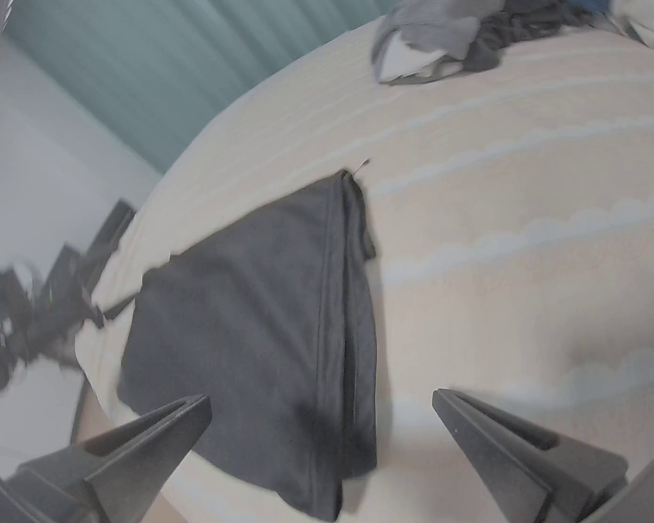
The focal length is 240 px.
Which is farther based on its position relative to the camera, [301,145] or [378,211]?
[301,145]

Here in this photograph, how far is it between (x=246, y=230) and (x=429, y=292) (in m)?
0.161

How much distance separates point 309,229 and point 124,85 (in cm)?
238.3

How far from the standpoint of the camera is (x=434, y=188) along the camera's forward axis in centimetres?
15.8

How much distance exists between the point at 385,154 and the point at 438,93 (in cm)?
10.7

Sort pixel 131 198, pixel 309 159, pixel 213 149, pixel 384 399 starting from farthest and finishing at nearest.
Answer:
pixel 131 198
pixel 213 149
pixel 309 159
pixel 384 399

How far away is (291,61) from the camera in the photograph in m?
1.238

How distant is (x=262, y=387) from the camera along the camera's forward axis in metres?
0.131

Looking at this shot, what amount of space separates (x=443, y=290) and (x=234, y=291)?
14.4 centimetres

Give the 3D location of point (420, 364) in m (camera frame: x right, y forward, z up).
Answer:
(0.045, 0.107, -0.049)

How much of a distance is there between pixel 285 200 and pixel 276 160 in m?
0.146

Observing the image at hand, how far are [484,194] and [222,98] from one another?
1.950 meters

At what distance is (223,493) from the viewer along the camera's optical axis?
4.43 inches

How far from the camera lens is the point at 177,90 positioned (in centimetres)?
141.9

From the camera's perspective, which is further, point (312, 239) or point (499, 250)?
point (312, 239)

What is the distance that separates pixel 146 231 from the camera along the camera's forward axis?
0.608 m

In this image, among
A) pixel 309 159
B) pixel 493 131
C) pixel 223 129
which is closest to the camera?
pixel 493 131

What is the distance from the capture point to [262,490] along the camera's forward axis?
0.104 meters

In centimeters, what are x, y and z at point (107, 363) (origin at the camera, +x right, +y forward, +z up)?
(-40.6, 32.8, -18.4)

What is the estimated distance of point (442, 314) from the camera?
11.4 centimetres

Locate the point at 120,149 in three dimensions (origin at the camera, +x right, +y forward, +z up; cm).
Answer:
(-199.4, 181.4, 113.1)

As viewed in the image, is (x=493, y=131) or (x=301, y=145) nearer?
(x=493, y=131)

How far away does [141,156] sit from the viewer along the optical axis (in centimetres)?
199.5
